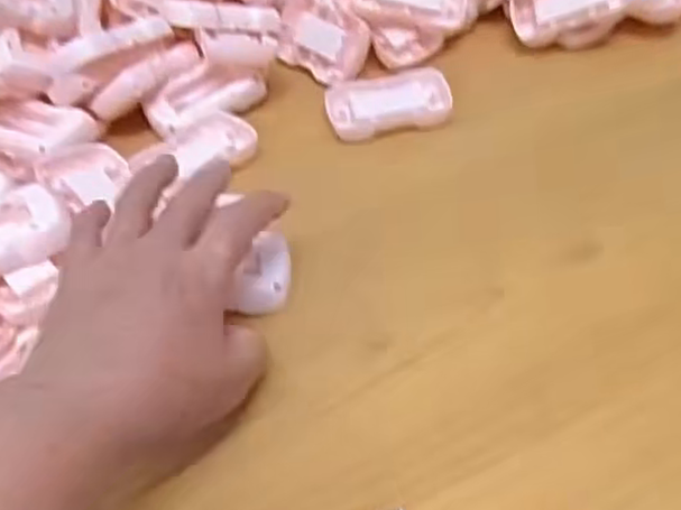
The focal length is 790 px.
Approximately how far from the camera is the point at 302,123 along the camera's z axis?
0.58 metres

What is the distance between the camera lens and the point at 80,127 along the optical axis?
579 mm

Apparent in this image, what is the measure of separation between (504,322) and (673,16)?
0.33 m

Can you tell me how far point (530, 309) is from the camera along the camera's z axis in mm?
432

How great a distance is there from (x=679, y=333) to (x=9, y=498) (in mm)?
327

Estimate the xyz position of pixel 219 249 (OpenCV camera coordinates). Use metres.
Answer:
(-0.058, -0.003, 0.383)

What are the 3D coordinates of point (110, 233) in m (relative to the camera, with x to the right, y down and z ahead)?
(-0.115, -0.011, 0.403)

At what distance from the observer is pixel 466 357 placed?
41.9cm

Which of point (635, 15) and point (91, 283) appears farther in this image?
point (635, 15)

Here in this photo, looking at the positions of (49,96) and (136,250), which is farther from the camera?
(49,96)

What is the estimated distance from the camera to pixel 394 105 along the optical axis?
0.57 metres

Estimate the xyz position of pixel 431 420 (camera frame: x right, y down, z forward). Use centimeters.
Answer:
(4.6, 8.4, 39.5)

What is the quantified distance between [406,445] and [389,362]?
5.2 cm

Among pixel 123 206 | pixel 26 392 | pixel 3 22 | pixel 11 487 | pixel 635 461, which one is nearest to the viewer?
pixel 11 487

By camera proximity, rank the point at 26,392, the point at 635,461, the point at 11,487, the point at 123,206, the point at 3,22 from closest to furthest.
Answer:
the point at 11,487
the point at 26,392
the point at 635,461
the point at 123,206
the point at 3,22

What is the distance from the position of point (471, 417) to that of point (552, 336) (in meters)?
0.07

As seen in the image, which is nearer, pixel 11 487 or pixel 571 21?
pixel 11 487

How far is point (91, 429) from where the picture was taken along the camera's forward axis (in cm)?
29.7

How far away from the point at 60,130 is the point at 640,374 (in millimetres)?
420

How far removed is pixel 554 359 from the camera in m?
0.41

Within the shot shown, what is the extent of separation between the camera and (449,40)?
0.63m

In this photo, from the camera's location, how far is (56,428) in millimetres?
294

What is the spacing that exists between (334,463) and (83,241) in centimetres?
16.7
